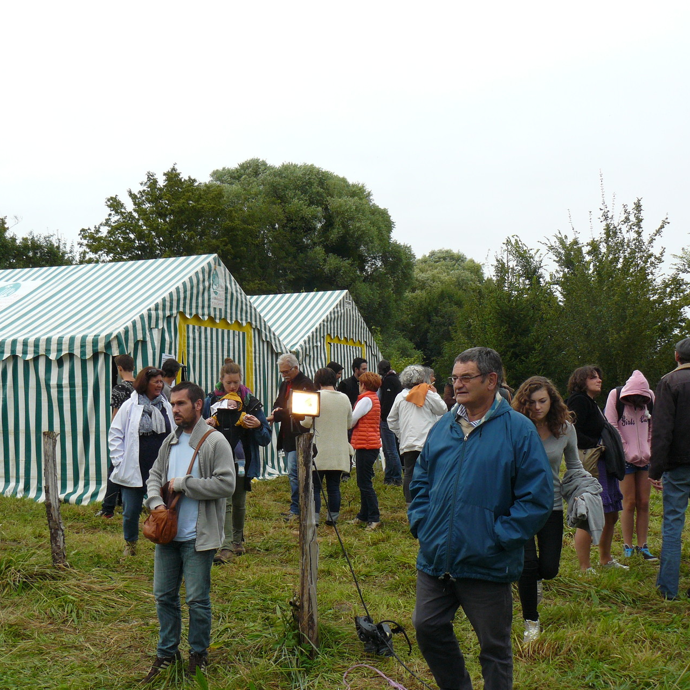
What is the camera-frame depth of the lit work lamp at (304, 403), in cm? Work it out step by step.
Edges: (287, 402), (320, 402)
Real size parallel to the image plane ≈ 19.1 cm
Size in the image = 320 − 287 = 33 px
Focal length ≈ 740 px
Depth = focal length × real size / size in the image = 740 × 19.1 / 33 = 428.3 cm
